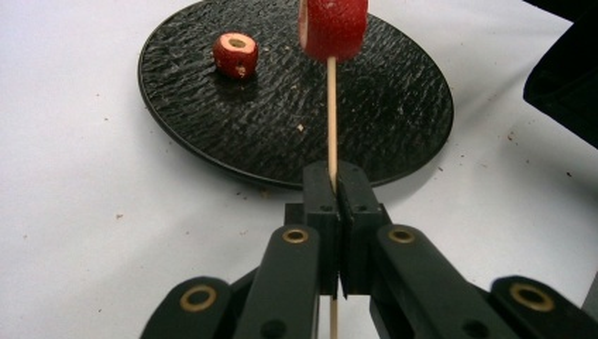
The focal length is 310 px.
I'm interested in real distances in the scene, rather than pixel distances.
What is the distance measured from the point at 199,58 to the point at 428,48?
21.5 cm

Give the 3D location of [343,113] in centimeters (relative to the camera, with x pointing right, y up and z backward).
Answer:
(2.9, 3.7, -20.4)

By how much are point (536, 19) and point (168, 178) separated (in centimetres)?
46.5

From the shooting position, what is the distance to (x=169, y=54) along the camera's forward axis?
0.199 m

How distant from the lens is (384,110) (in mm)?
208

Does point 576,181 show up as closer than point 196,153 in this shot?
No

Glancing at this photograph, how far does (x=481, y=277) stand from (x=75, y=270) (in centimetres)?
19.1

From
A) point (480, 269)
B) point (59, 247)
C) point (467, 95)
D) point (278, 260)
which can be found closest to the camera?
point (278, 260)

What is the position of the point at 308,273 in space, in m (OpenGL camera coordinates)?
(0.002, -0.020, -0.059)

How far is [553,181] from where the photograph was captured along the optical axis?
20.7cm

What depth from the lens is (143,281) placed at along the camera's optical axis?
131 mm

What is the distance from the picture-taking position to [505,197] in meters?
0.192

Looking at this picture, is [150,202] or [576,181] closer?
[150,202]

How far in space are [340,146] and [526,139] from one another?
158mm

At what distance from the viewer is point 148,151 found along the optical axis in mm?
173

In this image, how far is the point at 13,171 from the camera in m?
0.154

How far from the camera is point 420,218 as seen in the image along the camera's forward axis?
0.173 meters

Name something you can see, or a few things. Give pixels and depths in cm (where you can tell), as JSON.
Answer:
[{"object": "thin wooden skewer", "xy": [332, 112]}, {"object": "rough-textured black plate", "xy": [394, 112], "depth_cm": 20.7}]
